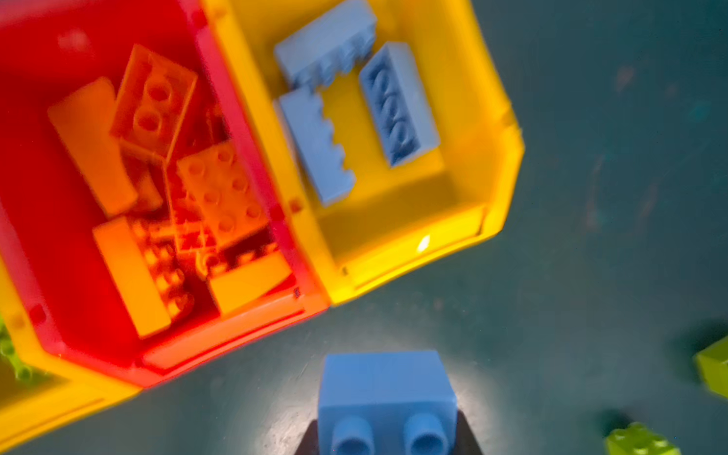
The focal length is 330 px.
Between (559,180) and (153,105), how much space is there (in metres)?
0.28

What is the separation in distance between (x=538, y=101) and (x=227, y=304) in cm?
25.5

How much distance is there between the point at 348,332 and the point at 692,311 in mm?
284

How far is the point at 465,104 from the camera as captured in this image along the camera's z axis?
0.603 feet

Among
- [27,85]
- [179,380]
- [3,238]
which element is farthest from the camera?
[179,380]

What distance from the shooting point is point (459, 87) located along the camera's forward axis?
183 millimetres

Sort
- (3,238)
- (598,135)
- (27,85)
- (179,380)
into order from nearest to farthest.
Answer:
(3,238) < (27,85) < (179,380) < (598,135)

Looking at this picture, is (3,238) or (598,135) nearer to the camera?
(3,238)

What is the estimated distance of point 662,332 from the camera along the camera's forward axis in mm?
256

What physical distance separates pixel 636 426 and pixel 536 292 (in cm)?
13.3

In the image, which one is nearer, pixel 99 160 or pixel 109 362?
pixel 109 362

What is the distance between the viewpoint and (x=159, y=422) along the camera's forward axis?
9.05 inches

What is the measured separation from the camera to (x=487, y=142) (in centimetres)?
17.6

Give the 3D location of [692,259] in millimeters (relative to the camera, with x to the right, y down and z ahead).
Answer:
(270, 24, 258)

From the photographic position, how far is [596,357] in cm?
25.2

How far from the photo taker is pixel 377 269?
188 mm

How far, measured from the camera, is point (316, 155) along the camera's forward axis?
0.661 ft

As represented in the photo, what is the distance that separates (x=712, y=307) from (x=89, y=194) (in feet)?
1.52

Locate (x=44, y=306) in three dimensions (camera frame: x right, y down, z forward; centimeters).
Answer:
(-14.2, 3.3, 15.2)

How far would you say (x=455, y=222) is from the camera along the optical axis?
19.2 cm

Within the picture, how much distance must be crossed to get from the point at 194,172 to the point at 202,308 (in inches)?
3.12

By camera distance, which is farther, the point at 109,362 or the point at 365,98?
the point at 365,98

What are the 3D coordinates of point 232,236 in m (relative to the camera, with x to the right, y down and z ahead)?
(-0.074, 0.005, 0.189)
